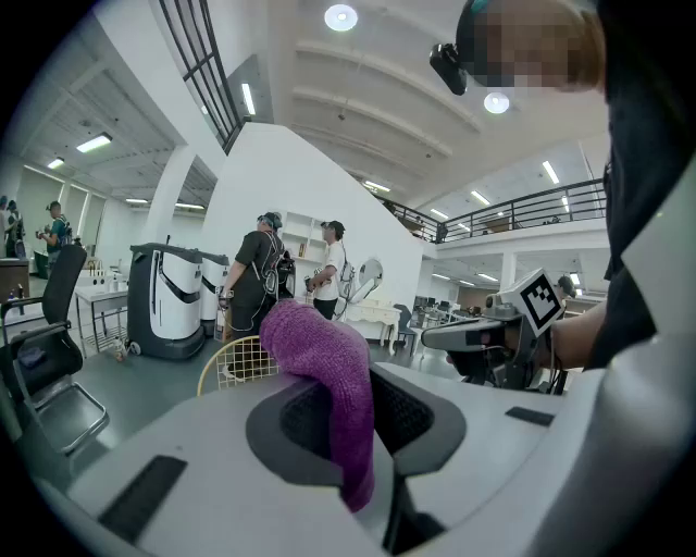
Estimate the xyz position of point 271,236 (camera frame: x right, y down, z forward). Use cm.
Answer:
(-72.8, -40.8, 140.6)

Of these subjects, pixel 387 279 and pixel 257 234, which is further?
pixel 387 279

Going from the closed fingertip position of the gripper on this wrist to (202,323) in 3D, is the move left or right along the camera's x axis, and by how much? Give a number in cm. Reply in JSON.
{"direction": "left", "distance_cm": 184.4}

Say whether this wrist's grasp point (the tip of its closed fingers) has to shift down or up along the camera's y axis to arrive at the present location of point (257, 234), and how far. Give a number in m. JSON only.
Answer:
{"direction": "up", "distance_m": 0.456}

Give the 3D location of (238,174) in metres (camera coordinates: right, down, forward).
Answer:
(-1.884, -1.799, 2.181)

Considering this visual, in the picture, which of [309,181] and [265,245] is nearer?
[265,245]

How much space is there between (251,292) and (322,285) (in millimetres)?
724

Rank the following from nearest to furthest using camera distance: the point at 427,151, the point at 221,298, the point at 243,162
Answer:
the point at 221,298
the point at 243,162
the point at 427,151

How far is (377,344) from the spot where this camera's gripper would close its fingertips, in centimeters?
308.9

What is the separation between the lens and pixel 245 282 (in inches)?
48.88

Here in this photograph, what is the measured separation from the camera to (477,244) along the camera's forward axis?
3462 mm

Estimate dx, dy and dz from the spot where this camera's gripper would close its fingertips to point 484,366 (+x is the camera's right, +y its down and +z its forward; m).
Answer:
(0.194, 0.076, 0.080)

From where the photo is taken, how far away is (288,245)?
2394 millimetres

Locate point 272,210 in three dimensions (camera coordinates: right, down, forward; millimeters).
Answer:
(-1220, -1105, 2327)

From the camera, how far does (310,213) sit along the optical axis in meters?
2.483

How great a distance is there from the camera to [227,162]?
2125mm

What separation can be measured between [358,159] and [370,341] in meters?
6.596

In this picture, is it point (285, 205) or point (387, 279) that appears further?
point (387, 279)

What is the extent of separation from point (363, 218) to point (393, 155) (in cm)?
450.6

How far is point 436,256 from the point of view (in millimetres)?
4901

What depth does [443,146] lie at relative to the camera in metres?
4.197

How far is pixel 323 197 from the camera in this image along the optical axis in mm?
2536

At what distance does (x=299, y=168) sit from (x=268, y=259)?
2038 millimetres

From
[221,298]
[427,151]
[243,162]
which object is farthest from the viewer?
[427,151]

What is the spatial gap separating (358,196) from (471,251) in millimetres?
3255

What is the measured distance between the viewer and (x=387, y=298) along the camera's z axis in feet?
9.716

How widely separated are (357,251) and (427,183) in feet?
17.352
